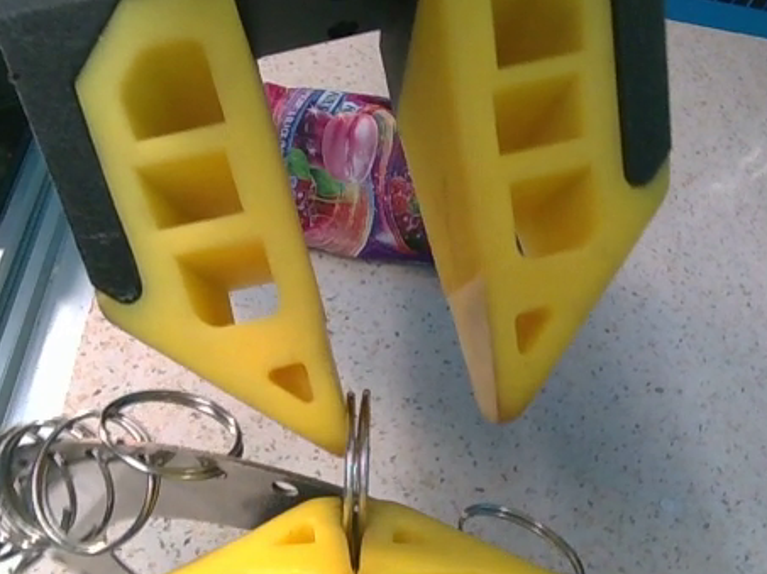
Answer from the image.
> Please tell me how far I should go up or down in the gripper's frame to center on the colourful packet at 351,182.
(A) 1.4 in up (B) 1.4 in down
B
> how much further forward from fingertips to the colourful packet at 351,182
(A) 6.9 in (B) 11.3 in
B
